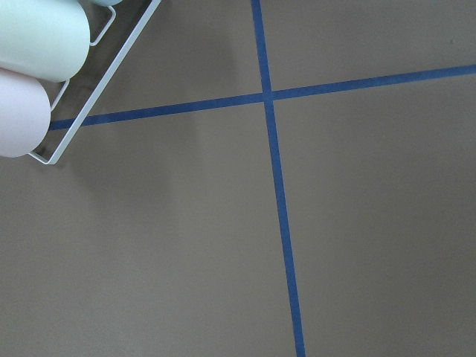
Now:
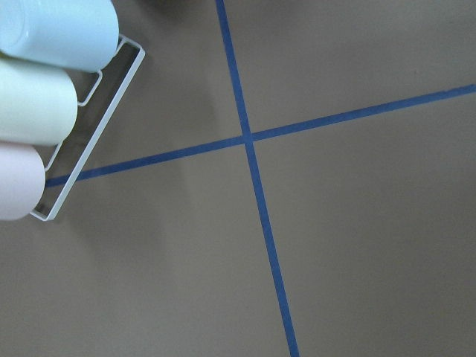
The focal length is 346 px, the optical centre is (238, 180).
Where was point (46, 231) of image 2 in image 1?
[46, 175]
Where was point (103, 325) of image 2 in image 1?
[101, 278]
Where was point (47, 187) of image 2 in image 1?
[50, 129]
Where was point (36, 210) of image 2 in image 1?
[36, 152]
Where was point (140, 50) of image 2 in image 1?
out of view
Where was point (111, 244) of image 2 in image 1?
[115, 196]
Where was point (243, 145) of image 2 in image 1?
[262, 103]
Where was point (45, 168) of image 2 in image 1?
[51, 107]
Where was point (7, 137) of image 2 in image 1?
[12, 64]
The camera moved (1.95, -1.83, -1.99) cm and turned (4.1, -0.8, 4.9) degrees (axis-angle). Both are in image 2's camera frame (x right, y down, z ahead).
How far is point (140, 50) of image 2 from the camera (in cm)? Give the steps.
Same point in image 1: out of view, so can't triangulate
Depth by eye ≈ 41.4 cm
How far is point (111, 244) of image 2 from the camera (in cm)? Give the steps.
Same point in image 1: (115, 196)
Lens distortion: small
Without the rotation = (115, 196) rotated by (-4.1, 0.8, -4.9) degrees = (122, 231)
Parallax in y = 231 - 244 = -13 px
Pixels from centre = 231 - 180 = 51 px
Depth = (focal length * move down - pixels from centre * move ahead) / parallax = (346 * (-1.83) - 51 * (-1.99)) / (-13) = (-633.18 - (-101.49)) / (-13) = -531.69 / (-13) = 40.9 cm
